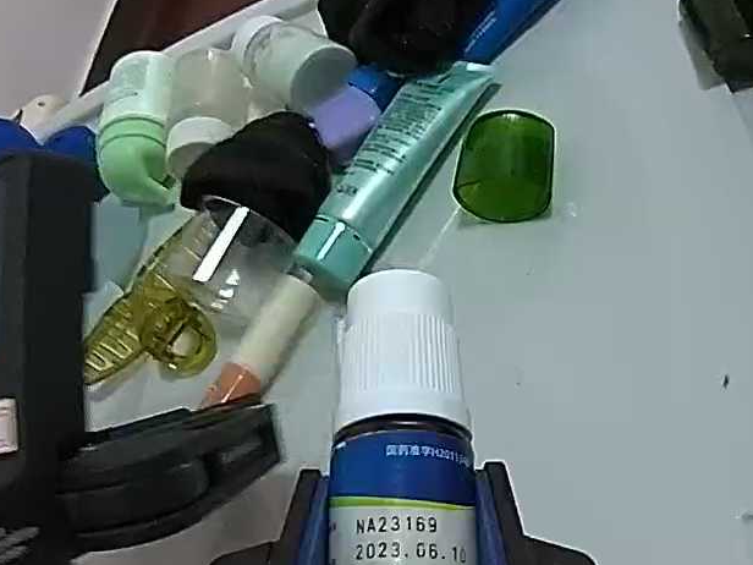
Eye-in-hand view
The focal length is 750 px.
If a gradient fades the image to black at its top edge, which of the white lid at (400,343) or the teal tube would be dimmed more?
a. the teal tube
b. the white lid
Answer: a
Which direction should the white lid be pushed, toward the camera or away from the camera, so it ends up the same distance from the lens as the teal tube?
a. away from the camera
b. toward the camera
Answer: a
